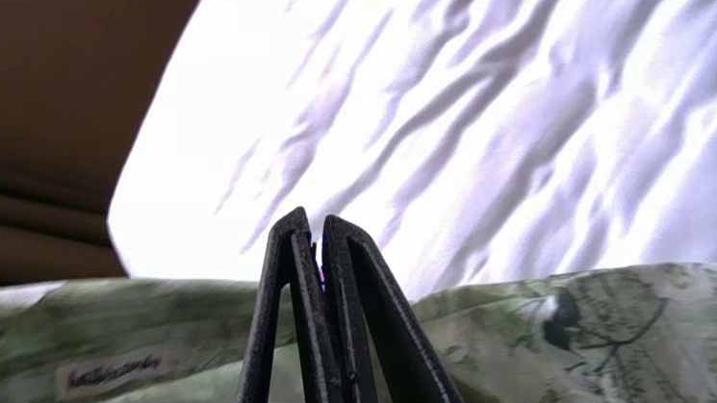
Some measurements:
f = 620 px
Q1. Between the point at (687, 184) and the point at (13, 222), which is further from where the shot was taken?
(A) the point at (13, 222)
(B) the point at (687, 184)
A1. (A) the point at (13, 222)

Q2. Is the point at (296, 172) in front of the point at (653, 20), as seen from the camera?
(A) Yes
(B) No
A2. (B) No

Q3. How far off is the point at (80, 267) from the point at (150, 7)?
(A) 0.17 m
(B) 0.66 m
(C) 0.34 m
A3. (B) 0.66 m

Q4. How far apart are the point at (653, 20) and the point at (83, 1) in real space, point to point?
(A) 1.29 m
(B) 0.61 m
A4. (A) 1.29 m

